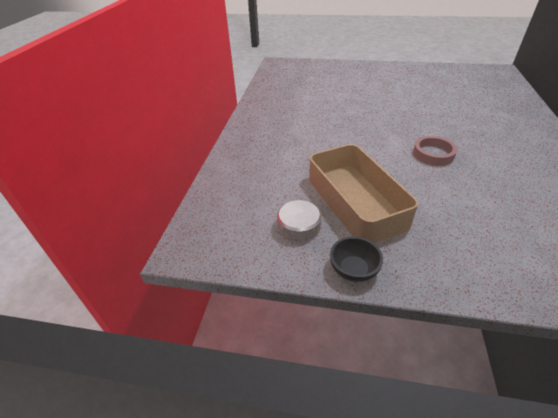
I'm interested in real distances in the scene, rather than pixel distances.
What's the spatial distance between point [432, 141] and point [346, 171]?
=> About 25 centimeters.
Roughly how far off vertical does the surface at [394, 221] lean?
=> About 0°.
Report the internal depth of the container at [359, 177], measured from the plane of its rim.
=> About 6 centimeters.
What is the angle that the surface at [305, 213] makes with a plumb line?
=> About 90°.
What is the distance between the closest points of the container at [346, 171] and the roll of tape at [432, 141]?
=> About 15 centimeters.
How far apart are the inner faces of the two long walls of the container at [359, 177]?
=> About 11 centimeters.
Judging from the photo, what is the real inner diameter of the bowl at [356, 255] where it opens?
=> About 8 centimeters.
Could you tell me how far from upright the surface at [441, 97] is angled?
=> About 90°.
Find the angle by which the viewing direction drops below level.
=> About 43°.
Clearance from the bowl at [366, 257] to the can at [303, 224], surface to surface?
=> About 5 centimeters.
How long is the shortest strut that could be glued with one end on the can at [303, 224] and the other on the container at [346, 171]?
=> About 4 centimeters.
